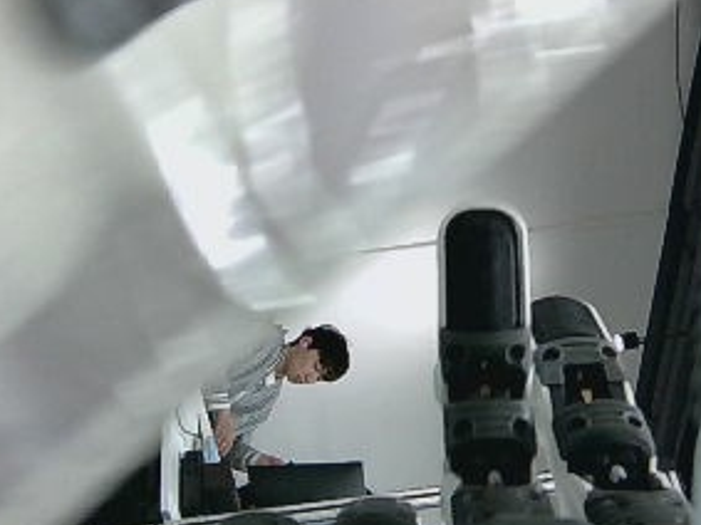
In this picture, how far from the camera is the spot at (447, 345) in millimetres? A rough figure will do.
~231mm

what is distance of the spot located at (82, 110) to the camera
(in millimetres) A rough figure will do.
~144mm

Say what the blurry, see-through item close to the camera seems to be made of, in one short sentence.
It seems to be made of clear or translucent plastic.

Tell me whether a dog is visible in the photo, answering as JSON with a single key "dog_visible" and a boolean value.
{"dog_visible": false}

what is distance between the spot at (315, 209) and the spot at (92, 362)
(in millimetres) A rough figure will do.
~40mm

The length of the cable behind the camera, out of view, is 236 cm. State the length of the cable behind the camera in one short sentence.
The cable behind the camera is 236 cm long.

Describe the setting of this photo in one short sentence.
It is an indoor space with plain, pale walls, where a person is looking down at something.

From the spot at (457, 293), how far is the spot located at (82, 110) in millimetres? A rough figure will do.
~111mm

